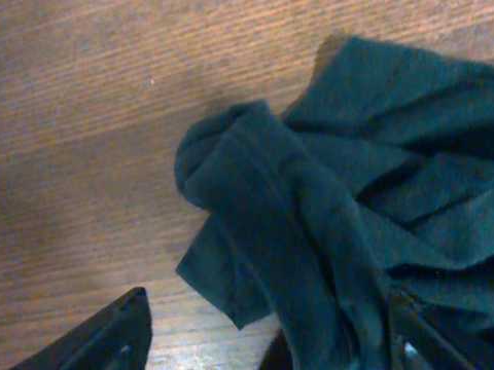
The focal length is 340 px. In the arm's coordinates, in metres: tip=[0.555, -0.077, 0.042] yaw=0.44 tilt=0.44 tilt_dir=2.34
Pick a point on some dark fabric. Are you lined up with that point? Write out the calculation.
Dark fabric: at (417, 183)
Going straight down, the gripper lands at: (280, 271)
Gap right in the image ≈ 0.050 m
Gap up in the image ≈ 0.033 m
Image right, in the arm's axes = (cos(yaw), sin(yaw)) = (cos(0.44), sin(0.44)) = (0.905, 0.426)
Image up, in the arm's axes = (-sin(yaw), cos(yaw)) = (-0.426, 0.905)
Move = gap right × image right + gap up × image up = 0.050 × (0.905, 0.426) + 0.033 × (-0.426, 0.905) = (0.031, 0.051) m
Target = tip + move = (0.555, -0.077) + (0.031, 0.051) = (0.586, -0.026) m
Distance to move = √(0.031² + 0.051²) = 0.060 m
Lined up (within 0.02 m)? 0.060 ≥ 0.02, so no
